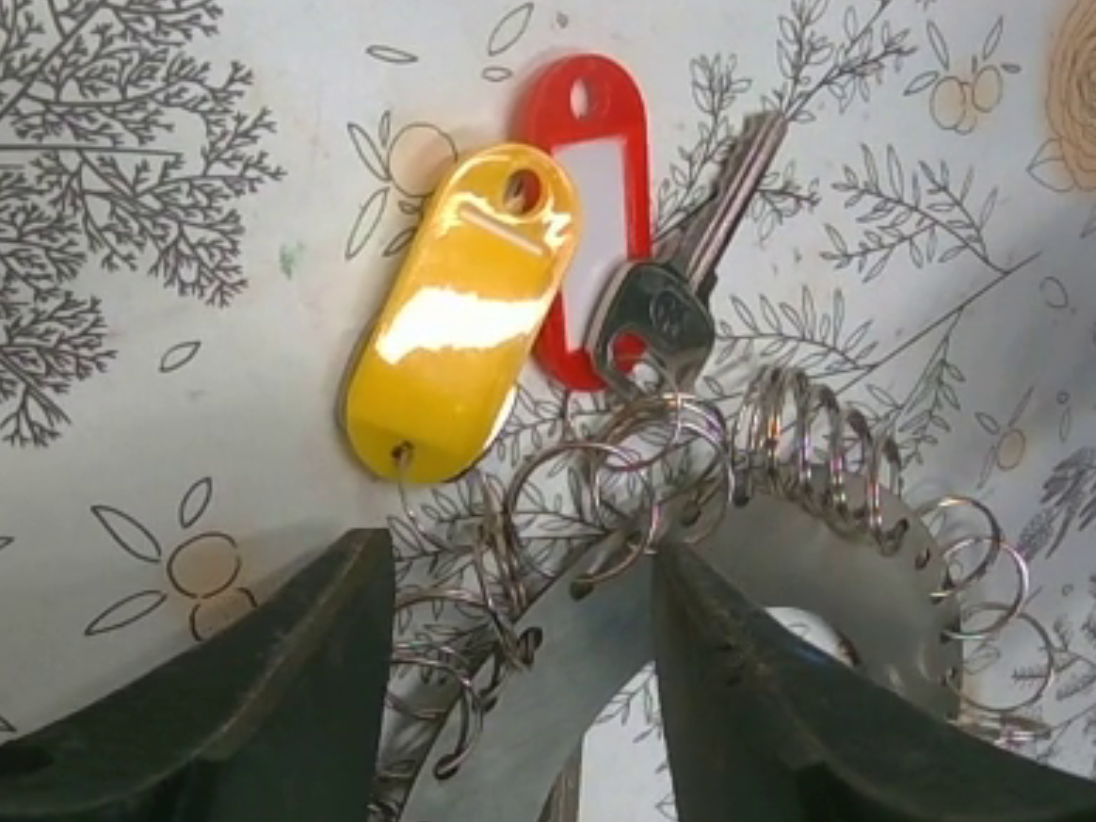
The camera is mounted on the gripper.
1. With x increasing to the right across the image, is the x-coordinate of the yellow tag at (442, 360) less than that of the silver key at (653, 303)?
yes
2. Is the silver key at (653, 303) the wrong answer to 'which is more to the right in this image, the silver key at (653, 303) or the yellow tag at (442, 360)?'
no
